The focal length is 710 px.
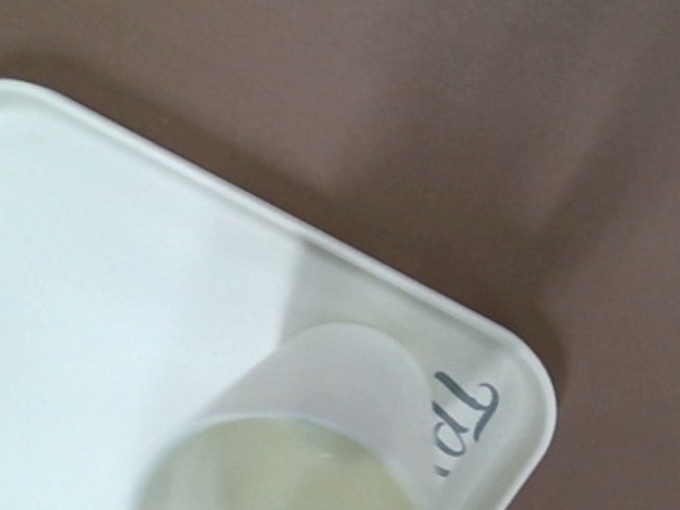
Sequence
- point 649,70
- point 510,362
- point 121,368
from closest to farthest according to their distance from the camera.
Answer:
point 649,70 < point 510,362 < point 121,368

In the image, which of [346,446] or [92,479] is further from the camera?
[92,479]

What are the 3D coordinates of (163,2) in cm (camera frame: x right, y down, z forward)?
(-5.2, -7.4, 22.0)

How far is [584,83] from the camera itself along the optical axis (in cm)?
20.5

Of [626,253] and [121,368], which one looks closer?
[626,253]

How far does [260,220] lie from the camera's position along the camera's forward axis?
0.747 feet

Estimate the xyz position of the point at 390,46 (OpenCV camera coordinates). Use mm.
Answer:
(15, -61, 212)

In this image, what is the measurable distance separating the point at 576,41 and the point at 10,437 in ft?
0.785

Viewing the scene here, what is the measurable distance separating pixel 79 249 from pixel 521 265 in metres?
0.144

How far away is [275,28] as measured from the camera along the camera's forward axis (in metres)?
0.216

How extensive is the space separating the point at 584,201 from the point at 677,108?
3.8cm

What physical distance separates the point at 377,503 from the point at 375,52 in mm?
139

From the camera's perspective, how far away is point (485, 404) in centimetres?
22.9

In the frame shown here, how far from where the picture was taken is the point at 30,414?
26.4 centimetres

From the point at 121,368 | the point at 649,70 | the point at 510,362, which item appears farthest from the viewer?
the point at 121,368

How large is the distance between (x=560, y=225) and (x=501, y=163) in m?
0.027

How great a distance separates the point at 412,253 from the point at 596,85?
75 mm

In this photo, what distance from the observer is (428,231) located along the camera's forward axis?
0.224m

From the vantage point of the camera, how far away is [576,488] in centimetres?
23.9

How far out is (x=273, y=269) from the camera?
0.231 meters

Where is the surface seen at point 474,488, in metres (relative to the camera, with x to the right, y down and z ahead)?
(0.047, 0.081, 0.237)

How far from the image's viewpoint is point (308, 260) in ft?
0.749
